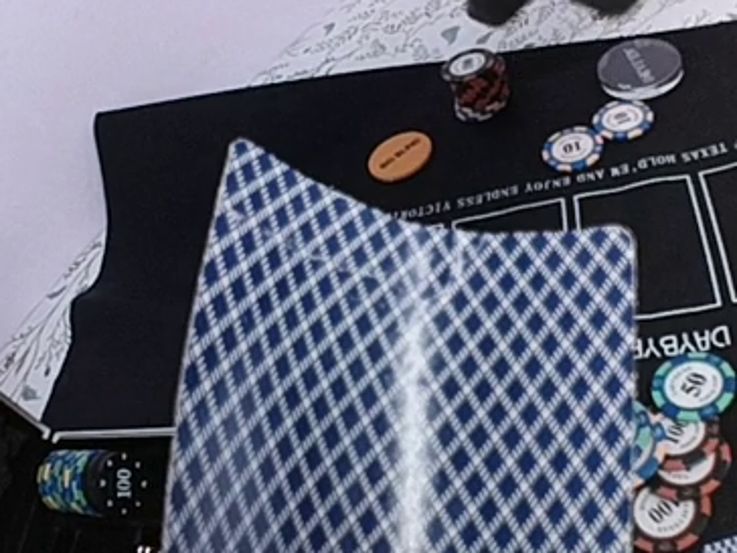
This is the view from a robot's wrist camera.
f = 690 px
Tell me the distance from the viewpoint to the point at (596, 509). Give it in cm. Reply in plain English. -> In this image, the depth of the point at (596, 509) is roughly 7.4 cm.
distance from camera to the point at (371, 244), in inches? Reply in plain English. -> The depth of the point at (371, 244) is 3.6 in.
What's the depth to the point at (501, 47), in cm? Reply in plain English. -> Looking through the camera, the point at (501, 47) is about 53.9 cm away.
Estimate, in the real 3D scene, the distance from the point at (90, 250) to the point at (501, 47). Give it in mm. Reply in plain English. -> Taking depth into account, the point at (90, 250) and the point at (501, 47) are 410 mm apart.
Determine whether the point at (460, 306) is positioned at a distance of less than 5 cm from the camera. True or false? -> false
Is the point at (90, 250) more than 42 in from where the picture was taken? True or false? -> false
